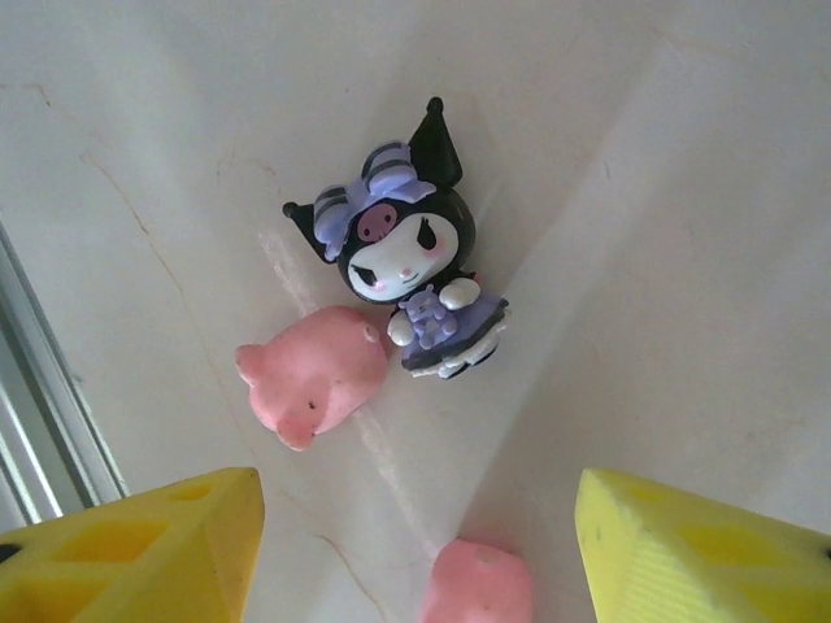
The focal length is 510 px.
If a loop walks image rows from top to bottom, which of the figurine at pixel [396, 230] or the pink pig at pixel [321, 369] does it hit last?
the pink pig
Reading the picture as a north-up map, is the figurine further north than the pink pig?
yes
